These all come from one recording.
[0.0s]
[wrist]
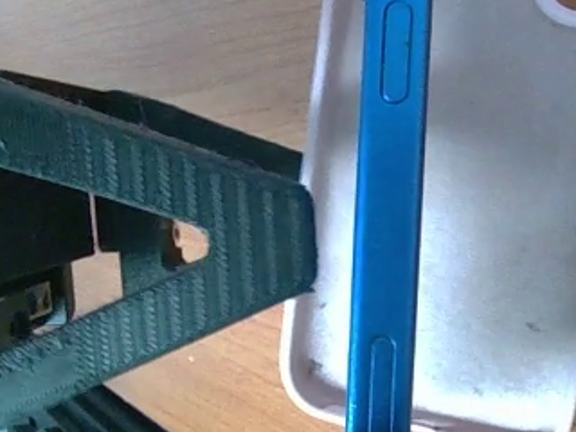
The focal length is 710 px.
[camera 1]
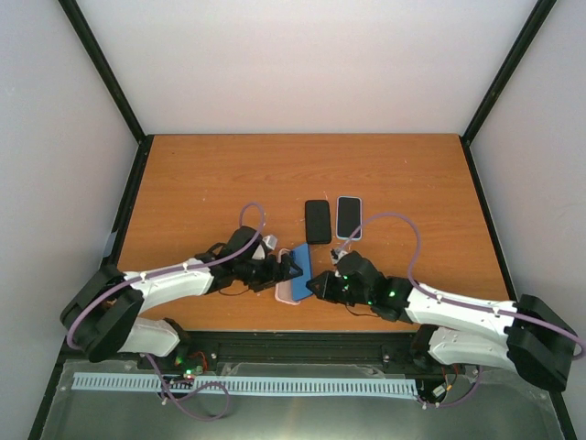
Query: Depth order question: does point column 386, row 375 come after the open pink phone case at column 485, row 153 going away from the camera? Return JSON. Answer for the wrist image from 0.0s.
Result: {"answer": false}
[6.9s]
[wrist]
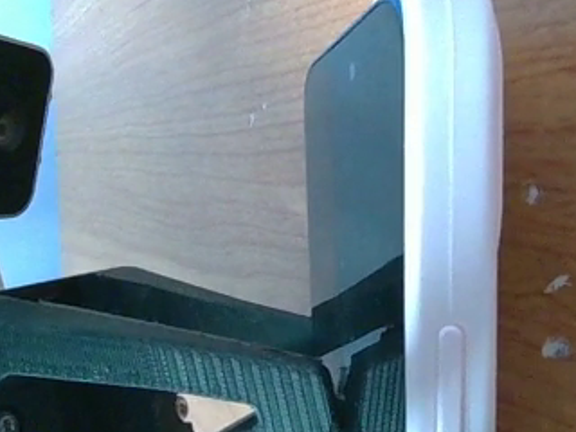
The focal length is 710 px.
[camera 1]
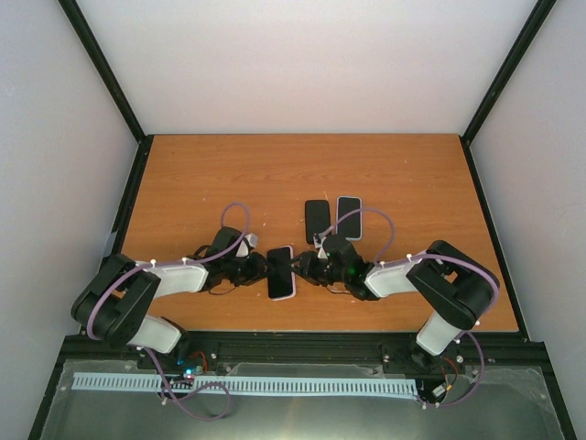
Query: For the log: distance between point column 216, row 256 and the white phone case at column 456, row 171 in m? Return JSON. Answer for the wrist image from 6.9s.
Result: {"answer_m": 0.187}
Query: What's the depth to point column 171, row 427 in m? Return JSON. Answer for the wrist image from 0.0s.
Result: {"answer_m": 0.333}
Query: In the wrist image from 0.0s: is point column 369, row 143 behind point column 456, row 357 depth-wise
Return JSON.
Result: {"answer": false}
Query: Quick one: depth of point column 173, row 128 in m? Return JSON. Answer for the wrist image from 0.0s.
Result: {"answer_m": 0.199}
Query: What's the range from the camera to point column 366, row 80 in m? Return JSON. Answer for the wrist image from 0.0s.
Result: {"answer_m": 0.078}
